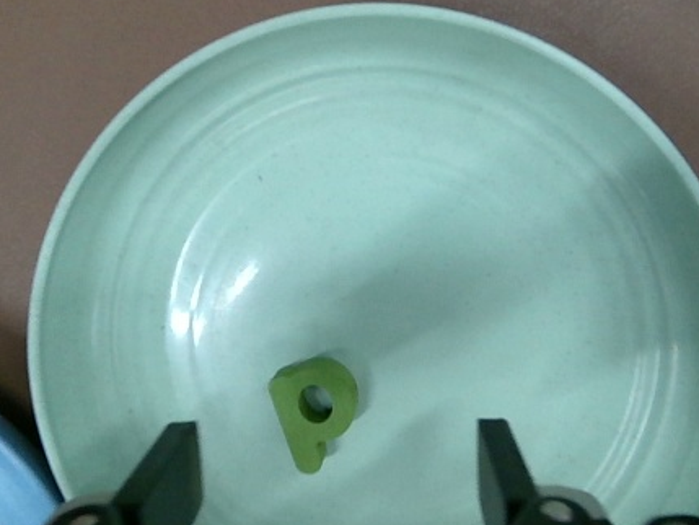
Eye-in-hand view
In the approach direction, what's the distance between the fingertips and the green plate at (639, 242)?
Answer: 16 mm
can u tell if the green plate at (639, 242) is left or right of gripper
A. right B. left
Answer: A
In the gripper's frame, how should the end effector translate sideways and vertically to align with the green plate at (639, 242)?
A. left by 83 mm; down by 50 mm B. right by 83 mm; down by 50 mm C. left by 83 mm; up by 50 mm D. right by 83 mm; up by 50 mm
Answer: D
